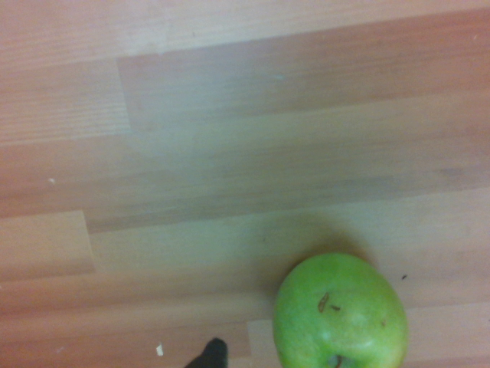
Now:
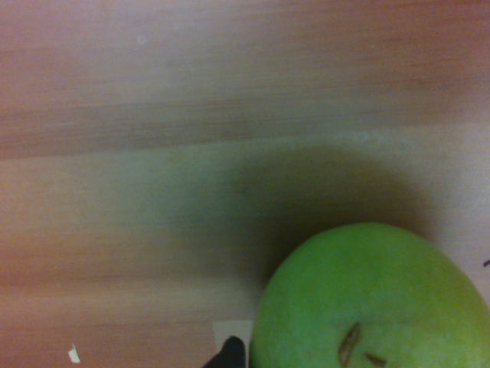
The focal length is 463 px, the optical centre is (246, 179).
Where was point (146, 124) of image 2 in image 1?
[211, 206]
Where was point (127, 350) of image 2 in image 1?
[194, 344]
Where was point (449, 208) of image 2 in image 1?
[375, 246]
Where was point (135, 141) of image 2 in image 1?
[205, 215]
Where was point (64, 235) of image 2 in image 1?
[162, 270]
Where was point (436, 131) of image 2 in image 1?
[362, 205]
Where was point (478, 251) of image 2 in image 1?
[395, 271]
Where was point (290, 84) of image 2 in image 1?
[286, 183]
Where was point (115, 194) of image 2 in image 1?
[193, 245]
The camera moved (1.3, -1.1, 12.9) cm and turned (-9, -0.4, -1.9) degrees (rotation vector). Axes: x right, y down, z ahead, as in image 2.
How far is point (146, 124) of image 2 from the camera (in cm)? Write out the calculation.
Same point in image 1: (211, 206)
Lens distortion: small
With the camera's turn undone = (211, 206) rotated by (9, 0.4, 1.9) degrees = (214, 132)
Shift in x = 214 − 146 = 68 px
Pixels from centre = 214 − 246 = -32 px
Depth = (focal length × move right − pixels from centre × move ahead) ÷ shift = (463 × 1.3 − (-32) × 12.9) ÷ 68 = (601.9 − (-412.8)) ÷ 68 = 1014.7 ÷ 68 = 14.9 cm
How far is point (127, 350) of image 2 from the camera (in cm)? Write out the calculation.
Same point in image 1: (194, 344)
Lens distortion: small
With the camera's turn undone = (194, 344) rotated by (9, 0.4, 1.9) degrees = (195, 264)
Shift in y = 264 − 350 = -86 px
Pixels from centre = 264 − 179 = 85 px
Depth = (focal length × move down − pixels from centre × move ahead) ÷ shift = (463 × (-1.1) − 85 × 12.9) ÷ (-86) = (-509.3 − 1096.5) ÷ (-86) = -1605.8 ÷ (-86) = 18.7 cm
